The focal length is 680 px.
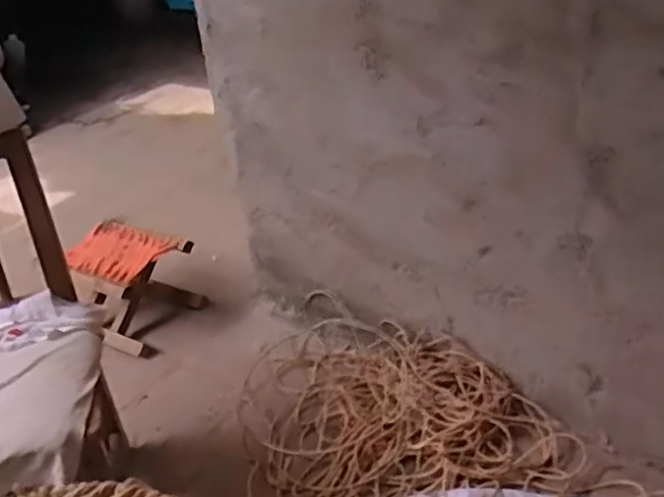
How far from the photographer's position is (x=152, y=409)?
138.7 centimetres

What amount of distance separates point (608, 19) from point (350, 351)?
84.8 cm

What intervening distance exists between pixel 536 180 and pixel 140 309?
1.017 meters

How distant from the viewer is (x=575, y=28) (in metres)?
0.858

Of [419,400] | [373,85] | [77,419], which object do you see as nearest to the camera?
[77,419]

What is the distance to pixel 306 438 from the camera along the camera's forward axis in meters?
1.248

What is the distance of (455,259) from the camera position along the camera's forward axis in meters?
1.186

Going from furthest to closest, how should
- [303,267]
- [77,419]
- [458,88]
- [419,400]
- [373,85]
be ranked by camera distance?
[303,267], [419,400], [373,85], [458,88], [77,419]

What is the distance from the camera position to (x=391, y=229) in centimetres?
125.2

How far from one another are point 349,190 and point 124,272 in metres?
0.557

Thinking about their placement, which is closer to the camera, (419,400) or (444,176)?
(444,176)

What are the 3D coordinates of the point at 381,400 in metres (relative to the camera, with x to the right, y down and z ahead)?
(0.092, 0.284, 1.277)

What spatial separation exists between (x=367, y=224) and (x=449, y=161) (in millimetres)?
242

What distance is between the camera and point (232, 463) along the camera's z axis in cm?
125.5

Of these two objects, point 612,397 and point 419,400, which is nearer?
point 612,397

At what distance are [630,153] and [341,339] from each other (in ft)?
2.441

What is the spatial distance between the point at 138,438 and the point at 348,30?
863 mm

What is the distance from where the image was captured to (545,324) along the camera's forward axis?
113.4cm

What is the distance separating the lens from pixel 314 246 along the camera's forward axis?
56.42 inches

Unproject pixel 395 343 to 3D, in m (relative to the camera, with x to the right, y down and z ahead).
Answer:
(0.125, 0.186, 1.339)

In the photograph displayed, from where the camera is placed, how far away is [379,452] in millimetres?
1187

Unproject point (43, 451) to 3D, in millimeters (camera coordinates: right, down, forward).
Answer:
(-356, 251, 842)

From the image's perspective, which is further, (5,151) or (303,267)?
(303,267)
